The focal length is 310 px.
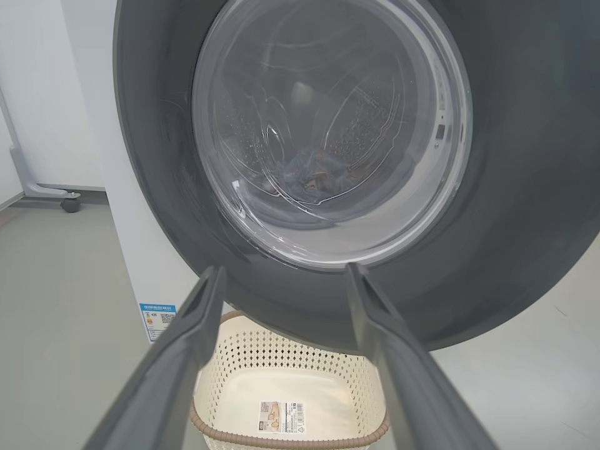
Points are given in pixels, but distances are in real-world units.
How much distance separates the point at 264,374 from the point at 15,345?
513mm

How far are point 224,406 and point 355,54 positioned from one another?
0.56 m

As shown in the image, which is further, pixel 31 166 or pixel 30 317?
pixel 31 166

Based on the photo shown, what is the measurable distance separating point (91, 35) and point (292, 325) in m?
0.41

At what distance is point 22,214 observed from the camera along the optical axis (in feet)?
3.24

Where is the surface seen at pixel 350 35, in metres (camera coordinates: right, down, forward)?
(0.058, -0.215, 0.341)

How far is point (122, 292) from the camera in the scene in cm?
71.3

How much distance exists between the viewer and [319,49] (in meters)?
0.35

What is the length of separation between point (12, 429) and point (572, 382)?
1015mm

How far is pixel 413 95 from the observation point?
35.4 centimetres

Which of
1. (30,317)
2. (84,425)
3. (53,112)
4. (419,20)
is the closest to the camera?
(419,20)

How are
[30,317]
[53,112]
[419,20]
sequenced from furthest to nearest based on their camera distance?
[53,112]
[30,317]
[419,20]

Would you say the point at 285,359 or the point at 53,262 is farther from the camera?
the point at 53,262

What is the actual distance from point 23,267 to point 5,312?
6.98 inches

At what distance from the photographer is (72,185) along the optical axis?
100.9 centimetres

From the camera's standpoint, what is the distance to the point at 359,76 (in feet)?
1.20

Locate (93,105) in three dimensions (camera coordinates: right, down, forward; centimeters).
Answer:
(-25.7, -14.9, 35.3)

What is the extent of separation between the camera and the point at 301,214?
0.43 meters

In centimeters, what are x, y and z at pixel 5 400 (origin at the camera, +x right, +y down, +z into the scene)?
(-50.8, 30.5, 47.1)

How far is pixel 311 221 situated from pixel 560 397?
59.7cm

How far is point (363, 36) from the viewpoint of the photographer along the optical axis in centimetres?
34.1

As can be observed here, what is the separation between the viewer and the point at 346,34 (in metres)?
0.34
